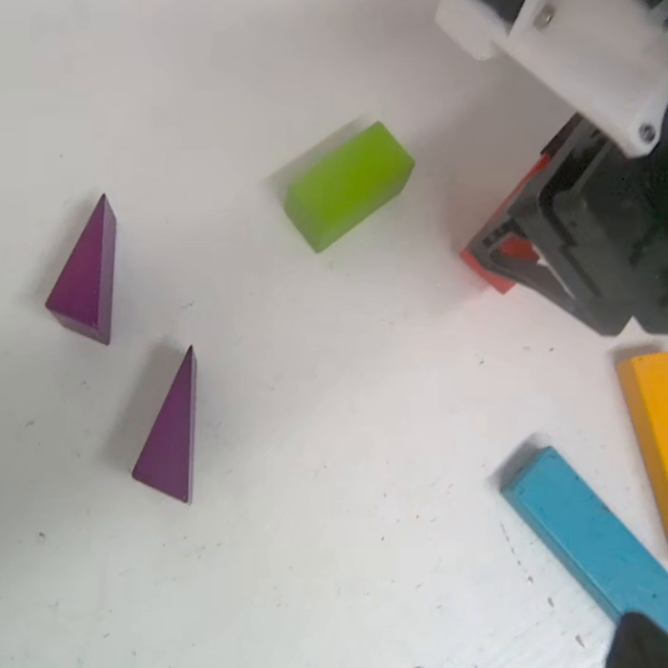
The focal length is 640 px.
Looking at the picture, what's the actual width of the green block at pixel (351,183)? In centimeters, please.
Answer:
I'd put it at 3.5 cm.
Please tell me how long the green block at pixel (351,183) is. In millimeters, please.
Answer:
65 mm.
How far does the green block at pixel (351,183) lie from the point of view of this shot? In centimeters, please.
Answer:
Somewhere near 31.8 cm.
